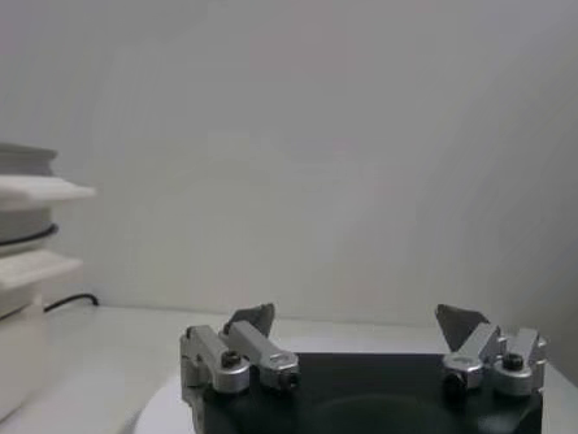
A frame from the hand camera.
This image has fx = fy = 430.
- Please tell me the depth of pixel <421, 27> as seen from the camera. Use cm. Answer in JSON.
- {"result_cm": 57.8}
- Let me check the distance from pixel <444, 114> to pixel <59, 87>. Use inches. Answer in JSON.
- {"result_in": 21.9}
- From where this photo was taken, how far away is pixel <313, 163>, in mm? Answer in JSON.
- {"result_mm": 619}
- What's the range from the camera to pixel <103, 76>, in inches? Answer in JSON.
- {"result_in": 24.9}
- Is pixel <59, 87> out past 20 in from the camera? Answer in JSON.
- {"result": true}
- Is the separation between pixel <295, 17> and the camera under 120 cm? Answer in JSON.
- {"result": true}
